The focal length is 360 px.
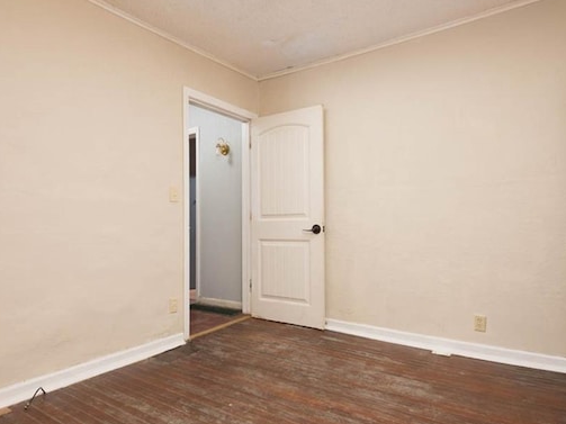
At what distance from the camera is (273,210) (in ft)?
11.5

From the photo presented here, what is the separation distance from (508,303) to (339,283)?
50.7 inches

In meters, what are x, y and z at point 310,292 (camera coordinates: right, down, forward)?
(0.24, 0.74, 3.24)

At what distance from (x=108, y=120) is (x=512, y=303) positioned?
119 inches

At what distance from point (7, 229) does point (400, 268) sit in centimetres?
264

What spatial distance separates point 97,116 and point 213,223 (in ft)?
6.46

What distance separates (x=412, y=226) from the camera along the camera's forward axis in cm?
283

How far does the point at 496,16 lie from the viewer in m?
2.53

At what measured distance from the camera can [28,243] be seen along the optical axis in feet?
6.72

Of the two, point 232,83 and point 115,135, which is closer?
point 115,135

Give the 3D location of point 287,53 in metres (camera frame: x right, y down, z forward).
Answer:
(0.04, -1.38, 3.17)

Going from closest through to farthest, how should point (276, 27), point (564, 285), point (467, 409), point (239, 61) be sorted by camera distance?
point (467, 409)
point (564, 285)
point (276, 27)
point (239, 61)

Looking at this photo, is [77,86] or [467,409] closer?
[467,409]

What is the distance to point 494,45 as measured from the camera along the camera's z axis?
2544mm

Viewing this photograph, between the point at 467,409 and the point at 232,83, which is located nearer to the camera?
the point at 467,409

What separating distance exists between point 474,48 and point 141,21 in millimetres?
2427

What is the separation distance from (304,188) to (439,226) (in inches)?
47.1

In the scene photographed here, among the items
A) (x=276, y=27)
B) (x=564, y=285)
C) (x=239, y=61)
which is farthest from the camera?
(x=239, y=61)

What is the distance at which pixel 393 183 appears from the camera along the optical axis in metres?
2.93

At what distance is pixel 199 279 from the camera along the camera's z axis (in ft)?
14.1

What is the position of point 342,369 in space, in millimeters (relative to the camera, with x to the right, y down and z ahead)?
(395, 1045, 2346)

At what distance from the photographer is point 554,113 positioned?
7.67ft

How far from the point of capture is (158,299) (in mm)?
2730
